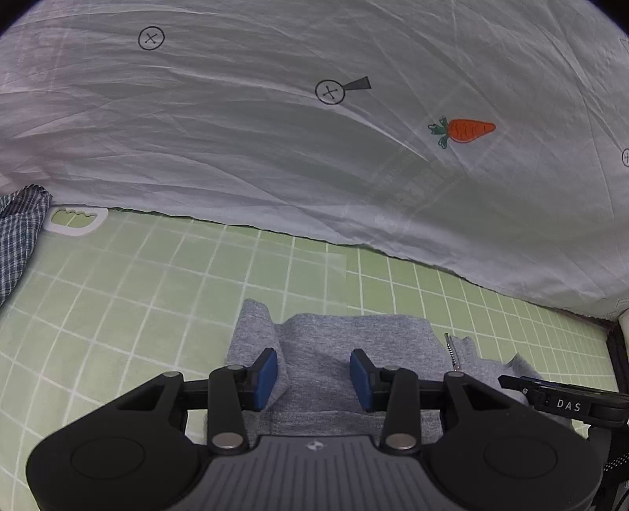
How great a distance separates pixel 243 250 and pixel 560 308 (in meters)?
0.582

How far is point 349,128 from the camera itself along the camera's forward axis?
0.854 ft

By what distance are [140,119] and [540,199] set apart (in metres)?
0.476

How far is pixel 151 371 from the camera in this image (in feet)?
0.627

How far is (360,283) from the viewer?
1.011ft

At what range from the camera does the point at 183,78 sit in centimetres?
21.0

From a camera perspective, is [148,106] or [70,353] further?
[148,106]

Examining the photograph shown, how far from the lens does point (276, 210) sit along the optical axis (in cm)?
32.2

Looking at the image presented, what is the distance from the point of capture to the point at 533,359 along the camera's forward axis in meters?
0.318

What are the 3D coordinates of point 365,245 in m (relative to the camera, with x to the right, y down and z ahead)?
(0.061, -0.050, 0.343)

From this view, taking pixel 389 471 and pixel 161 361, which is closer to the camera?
pixel 389 471

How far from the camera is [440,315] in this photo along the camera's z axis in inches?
12.37

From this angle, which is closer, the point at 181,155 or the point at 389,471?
the point at 389,471

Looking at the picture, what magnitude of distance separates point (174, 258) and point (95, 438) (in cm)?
23.5

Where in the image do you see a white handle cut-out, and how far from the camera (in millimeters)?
(77,222), 245 millimeters

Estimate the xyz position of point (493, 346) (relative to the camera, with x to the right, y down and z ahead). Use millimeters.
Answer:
(222, 73, 310)

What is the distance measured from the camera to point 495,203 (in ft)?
0.978

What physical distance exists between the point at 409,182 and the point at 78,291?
0.357m

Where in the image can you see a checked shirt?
[18, 240]

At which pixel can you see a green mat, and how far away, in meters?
(130, 299), 0.220 meters
